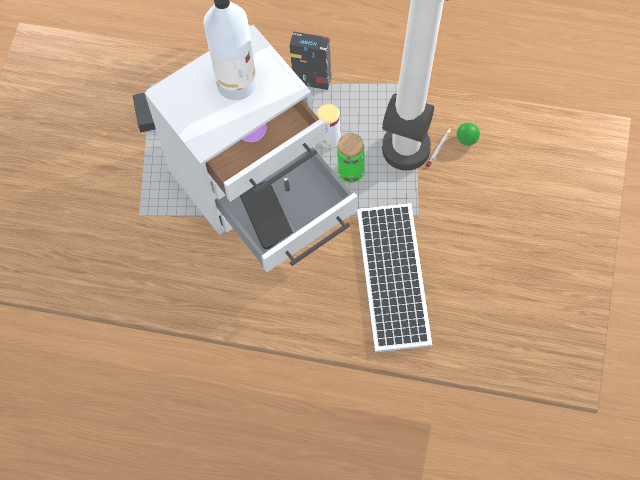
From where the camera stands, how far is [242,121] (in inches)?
102.19

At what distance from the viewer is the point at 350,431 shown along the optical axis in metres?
3.496

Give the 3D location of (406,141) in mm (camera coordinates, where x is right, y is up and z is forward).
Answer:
(204, 232, 2858)

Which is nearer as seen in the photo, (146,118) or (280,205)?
(280,205)

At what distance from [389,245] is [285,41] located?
4.605 feet

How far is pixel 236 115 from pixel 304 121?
16.9 cm

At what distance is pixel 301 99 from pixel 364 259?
1.423ft

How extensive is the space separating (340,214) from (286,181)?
0.165 metres

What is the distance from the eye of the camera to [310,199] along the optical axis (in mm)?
2806

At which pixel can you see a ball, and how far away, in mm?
[468, 134], 2920 mm

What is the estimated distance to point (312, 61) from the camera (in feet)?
9.634

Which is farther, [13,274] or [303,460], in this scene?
[303,460]

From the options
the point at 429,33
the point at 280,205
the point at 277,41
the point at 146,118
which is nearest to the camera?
the point at 429,33

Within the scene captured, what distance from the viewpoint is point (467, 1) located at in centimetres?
409.0

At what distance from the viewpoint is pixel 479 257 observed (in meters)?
2.845

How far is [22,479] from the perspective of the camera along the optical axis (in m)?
3.470

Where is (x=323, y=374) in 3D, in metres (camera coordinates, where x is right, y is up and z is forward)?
(0.010, -0.395, 3.569)

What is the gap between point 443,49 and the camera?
4.015 meters

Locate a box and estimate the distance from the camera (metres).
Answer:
[311,59], 2.929 metres
